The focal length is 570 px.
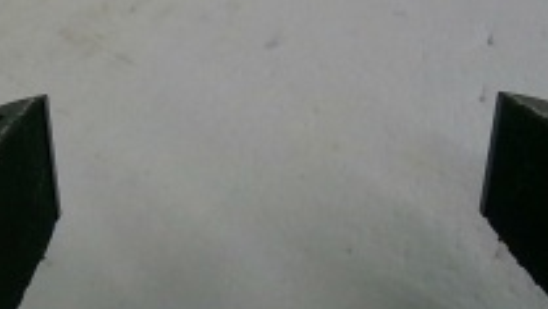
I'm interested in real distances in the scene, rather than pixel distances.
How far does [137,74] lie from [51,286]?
2.39 inches

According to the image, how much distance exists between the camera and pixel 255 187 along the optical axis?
0.430ft

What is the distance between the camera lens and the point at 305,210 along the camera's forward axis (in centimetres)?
12.7

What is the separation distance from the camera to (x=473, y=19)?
6.14 inches

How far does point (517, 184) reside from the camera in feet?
0.31

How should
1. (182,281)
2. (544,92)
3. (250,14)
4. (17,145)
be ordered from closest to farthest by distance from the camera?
1. (17,145)
2. (182,281)
3. (544,92)
4. (250,14)

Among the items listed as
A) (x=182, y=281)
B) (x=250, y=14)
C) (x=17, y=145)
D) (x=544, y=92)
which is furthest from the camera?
(x=250, y=14)

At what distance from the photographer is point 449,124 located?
0.14m

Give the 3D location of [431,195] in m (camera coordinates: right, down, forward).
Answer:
(0.033, 0.008, 0.128)

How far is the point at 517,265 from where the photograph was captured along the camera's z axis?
118 millimetres

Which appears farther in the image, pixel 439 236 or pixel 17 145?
pixel 439 236

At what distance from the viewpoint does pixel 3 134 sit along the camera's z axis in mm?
78

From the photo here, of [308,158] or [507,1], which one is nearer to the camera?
[308,158]

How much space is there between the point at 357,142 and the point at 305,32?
0.127 feet

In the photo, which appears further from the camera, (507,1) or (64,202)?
(507,1)

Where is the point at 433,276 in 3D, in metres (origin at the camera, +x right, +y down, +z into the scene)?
(0.031, 0.023, 0.118)

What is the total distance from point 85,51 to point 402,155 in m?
0.09

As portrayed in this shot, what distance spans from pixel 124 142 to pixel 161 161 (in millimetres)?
12

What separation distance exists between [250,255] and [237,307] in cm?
1.1

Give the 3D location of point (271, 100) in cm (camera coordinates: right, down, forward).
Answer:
(-0.1, -1.4, 14.5)

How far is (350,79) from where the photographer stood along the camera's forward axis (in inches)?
5.78

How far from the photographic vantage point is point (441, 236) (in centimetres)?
12.2

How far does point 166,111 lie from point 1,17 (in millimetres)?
72
